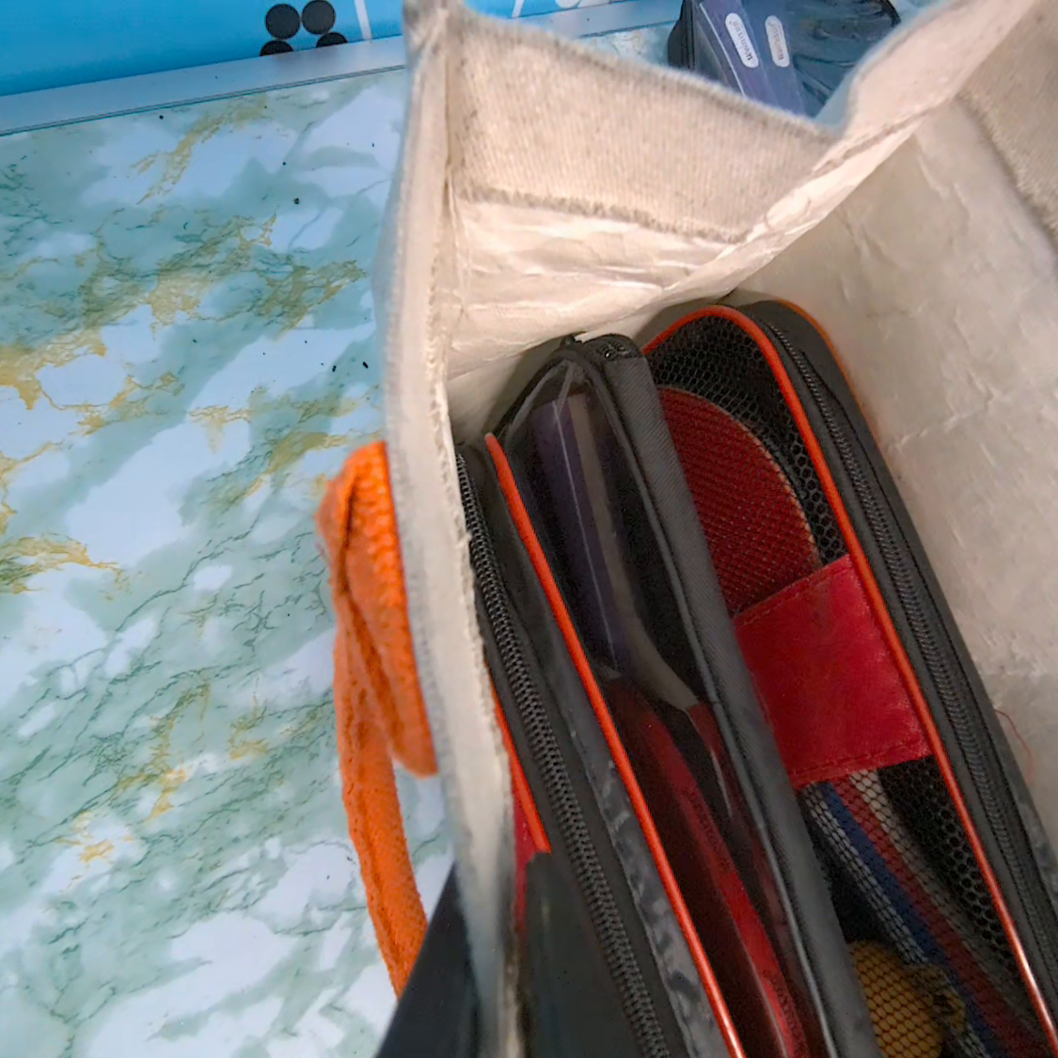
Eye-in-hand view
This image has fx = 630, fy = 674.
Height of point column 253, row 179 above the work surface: 0 millimetres
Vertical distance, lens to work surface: 324 millimetres
